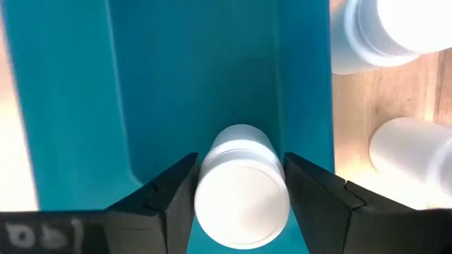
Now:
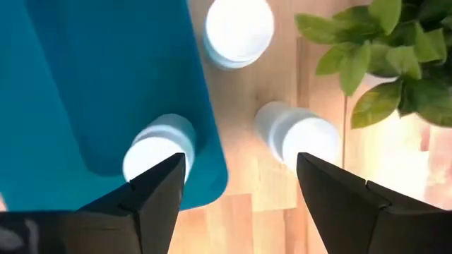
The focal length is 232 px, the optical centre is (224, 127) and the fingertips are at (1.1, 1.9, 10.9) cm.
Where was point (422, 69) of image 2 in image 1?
out of view
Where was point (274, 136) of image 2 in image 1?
[442, 166]
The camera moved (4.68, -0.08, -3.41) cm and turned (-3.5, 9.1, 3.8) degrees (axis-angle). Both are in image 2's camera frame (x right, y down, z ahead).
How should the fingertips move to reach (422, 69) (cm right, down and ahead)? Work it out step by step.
Match in image 1: out of view, so can't triangulate
Depth ≈ 10.4 cm
Right of the camera = (x - centre x) · depth / focal length = (422 - 224) · 10.4 / 232 = 8.9 cm
Down from the camera = (y - centre y) · depth / focal length = (69 - 127) · 10.4 / 232 = -2.6 cm
Offset = (right, down, depth) - fingertips = (8.9, -2.6, 10.4) - (1.1, 1.9, 10.9) = (7.8, -4.5, -0.5) cm
Between the fingers? no
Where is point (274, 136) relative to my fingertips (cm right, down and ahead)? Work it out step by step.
Match in image 1: (442, 166)
Lens distortion: small
With the camera's turn undone = (442, 166) rotated by (3.5, -9.1, -3.8) degrees = (382, 136)
Disparity in x = 382 - 274 = 108 px
Pixels from centre = 382 - 224 = 158 px
Depth = (focal length · move right - pixels from centre · move ahead) / disparity = (232 · 4.68 - 158 · (-3.41)) / 108 = (1085.76 - (-538.78)) / 108 = 1624.54 / 108 = 15.0 cm
Right of the camera = (x - centre x) · depth / focal length = (274 - 224) · 15.0 / 232 = 3.2 cm
Down from the camera = (y - centre y) · depth / focal length = (136 - 127) · 15.0 / 232 = 0.6 cm
Offset = (right, down, depth) - fingertips = (3.2, 0.6, 15.0) - (1.1, 1.9, 10.9) = (2.1, -1.3, 4.1) cm
Between the fingers? no
